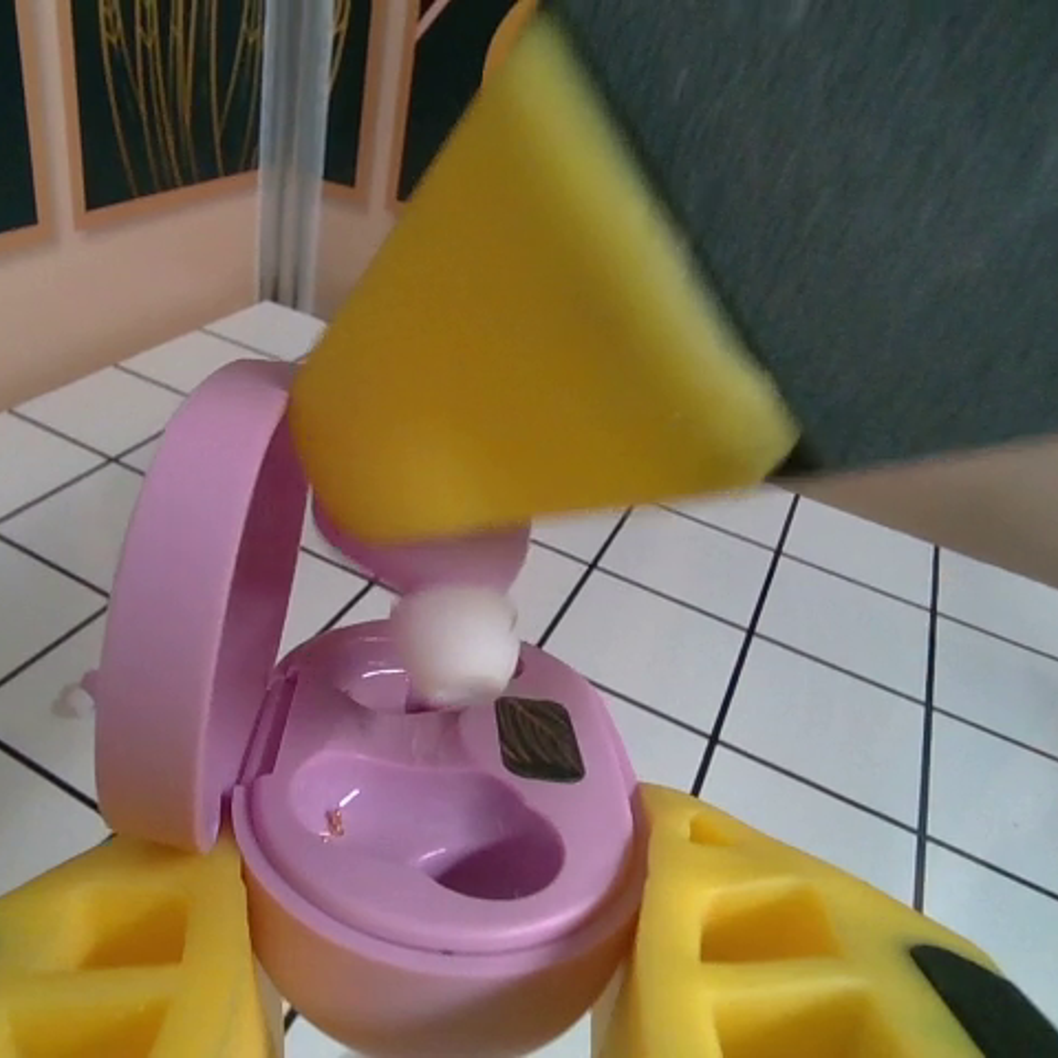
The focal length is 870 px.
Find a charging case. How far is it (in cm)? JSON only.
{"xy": [444, 860], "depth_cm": 7.7}
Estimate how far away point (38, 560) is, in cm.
48.0
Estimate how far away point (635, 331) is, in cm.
5.7
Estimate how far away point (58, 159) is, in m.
0.583
